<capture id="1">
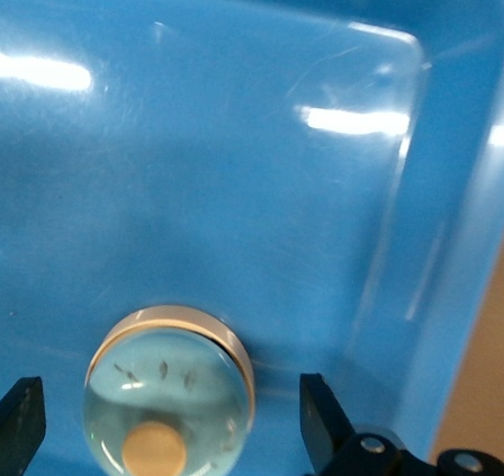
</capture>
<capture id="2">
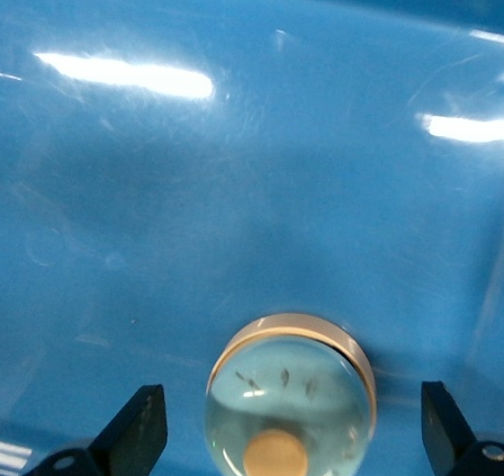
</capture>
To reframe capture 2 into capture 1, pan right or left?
right
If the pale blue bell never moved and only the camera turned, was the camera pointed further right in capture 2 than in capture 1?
no
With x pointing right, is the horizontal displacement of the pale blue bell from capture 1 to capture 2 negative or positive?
positive
